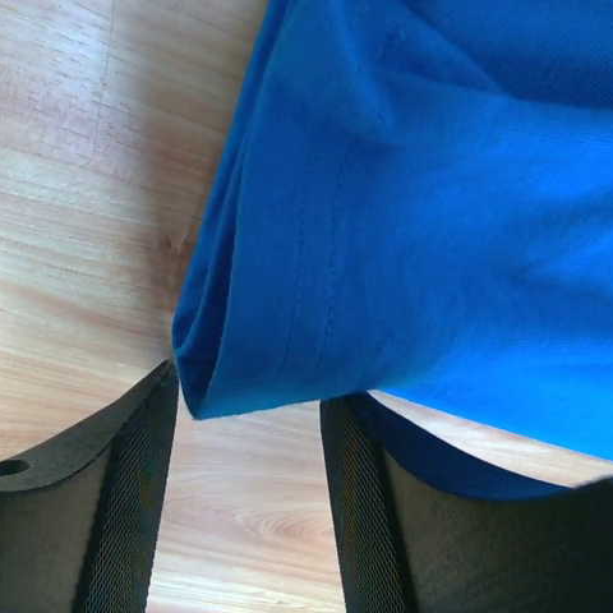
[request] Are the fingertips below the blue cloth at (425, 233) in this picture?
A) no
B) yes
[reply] B
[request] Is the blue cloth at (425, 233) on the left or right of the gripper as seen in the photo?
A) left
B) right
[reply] B
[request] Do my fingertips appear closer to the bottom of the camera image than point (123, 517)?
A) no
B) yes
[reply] A
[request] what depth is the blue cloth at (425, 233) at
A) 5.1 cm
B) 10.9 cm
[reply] B
